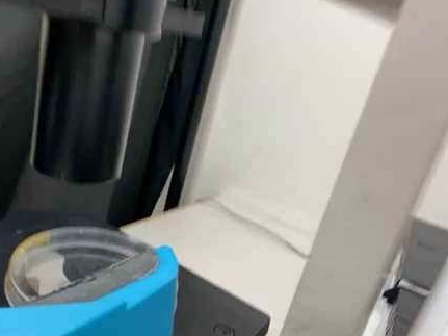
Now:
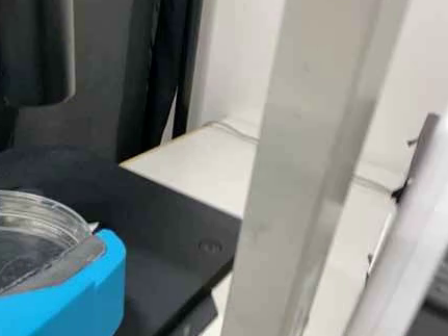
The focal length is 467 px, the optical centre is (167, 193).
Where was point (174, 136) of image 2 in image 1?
[166, 208]
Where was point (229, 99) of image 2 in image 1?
[224, 179]
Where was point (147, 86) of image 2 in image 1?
[145, 157]
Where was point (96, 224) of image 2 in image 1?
hidden
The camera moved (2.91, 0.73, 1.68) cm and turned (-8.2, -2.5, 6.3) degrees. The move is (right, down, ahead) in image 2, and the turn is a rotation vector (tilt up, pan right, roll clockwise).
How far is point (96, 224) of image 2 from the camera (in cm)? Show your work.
Match in image 1: hidden, so can't triangulate
Depth by eye ≈ 28.6 cm
